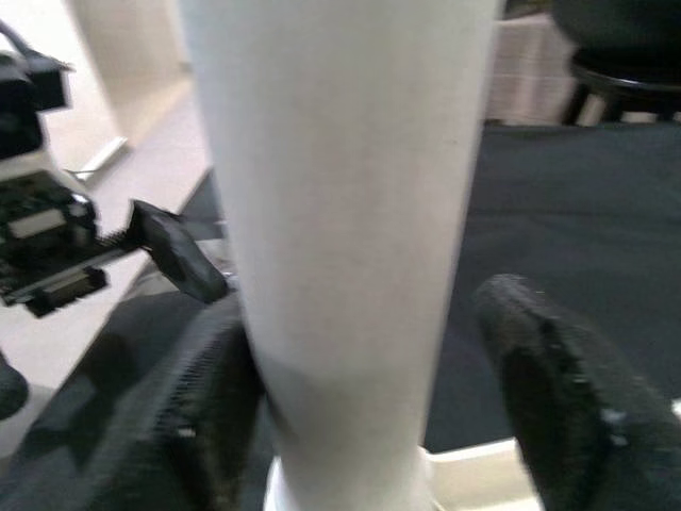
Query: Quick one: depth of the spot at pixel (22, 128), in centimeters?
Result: ~17.8 cm
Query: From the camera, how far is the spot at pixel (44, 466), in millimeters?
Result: ~195 mm
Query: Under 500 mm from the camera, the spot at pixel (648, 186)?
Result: Yes
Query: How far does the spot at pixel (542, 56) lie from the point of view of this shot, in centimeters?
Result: ~85.2 cm
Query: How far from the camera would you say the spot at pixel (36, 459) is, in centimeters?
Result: ~19.8 cm
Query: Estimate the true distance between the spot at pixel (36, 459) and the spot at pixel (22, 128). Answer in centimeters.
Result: ~14.9 cm
